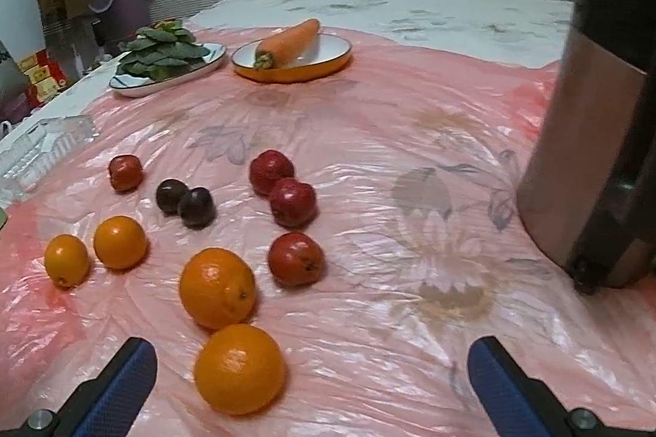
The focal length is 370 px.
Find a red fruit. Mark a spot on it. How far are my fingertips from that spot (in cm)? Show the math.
Where the fingertips would meet: at (315, 333), depth ≈ 12.9 cm
Red fruit: at (270, 165), depth ≈ 26.6 cm
Forward = object depth − fingertip depth = 26.6 − 12.9 = 13.7 cm
Right of the fingertips ≈ -3.2 cm
Down from the fingertips ≈ -8.4 cm
Total distance = √(forward² + right² + down²) = √(13.7² + (-3.2)² + (-8.4)²) = 16.4 cm
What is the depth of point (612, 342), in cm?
16.5
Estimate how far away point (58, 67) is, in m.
1.44
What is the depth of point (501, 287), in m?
0.20
